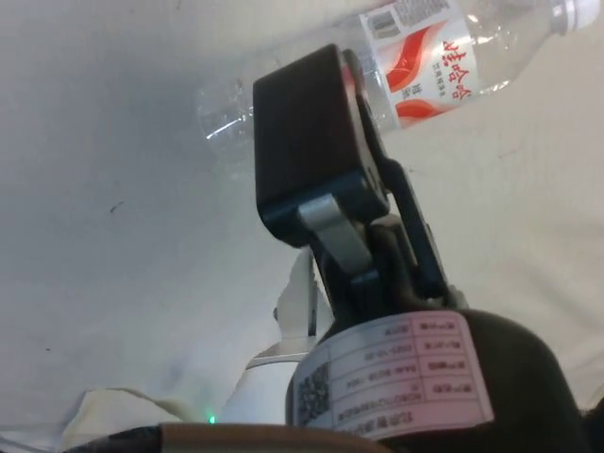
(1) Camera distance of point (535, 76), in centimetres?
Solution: approx. 39.2cm
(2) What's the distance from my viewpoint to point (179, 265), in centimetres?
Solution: approx. 48.8cm
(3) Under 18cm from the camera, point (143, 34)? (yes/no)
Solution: no
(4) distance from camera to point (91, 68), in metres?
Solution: approx. 0.345m
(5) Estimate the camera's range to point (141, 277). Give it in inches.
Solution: approx. 19.5in
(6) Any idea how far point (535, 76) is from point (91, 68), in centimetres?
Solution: approx. 28.8cm
